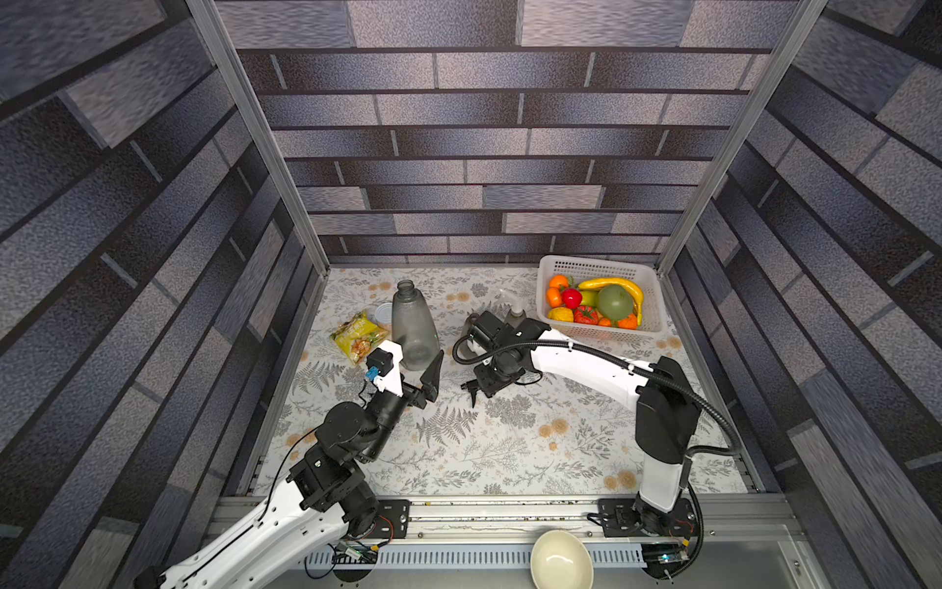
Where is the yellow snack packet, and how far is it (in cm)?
(356, 336), 100.5 cm
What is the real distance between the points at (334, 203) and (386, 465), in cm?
75.6
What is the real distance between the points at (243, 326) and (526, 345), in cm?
68.9
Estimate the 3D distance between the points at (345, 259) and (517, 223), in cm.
61.5
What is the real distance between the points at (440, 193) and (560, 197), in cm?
36.0
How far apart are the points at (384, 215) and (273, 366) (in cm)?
54.3
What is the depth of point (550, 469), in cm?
82.4
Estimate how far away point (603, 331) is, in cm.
97.8
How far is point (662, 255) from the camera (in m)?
1.231
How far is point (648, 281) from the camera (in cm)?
107.3
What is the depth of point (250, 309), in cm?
87.8
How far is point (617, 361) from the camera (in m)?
0.516
